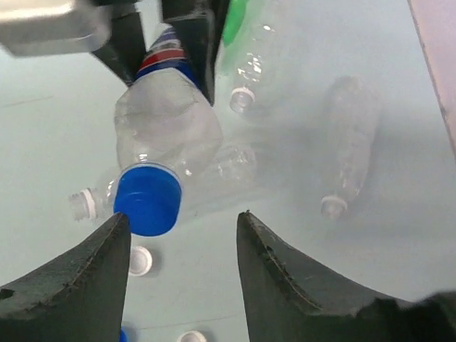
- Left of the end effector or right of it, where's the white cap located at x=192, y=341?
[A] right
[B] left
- A
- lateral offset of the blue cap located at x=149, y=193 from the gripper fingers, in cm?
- left by 1.4 cm
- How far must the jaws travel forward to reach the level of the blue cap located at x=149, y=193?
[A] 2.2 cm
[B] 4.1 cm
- A
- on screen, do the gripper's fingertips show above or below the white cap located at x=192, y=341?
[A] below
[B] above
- B
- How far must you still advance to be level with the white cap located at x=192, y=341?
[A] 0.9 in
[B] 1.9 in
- B
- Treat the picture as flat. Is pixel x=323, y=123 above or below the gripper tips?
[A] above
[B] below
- A
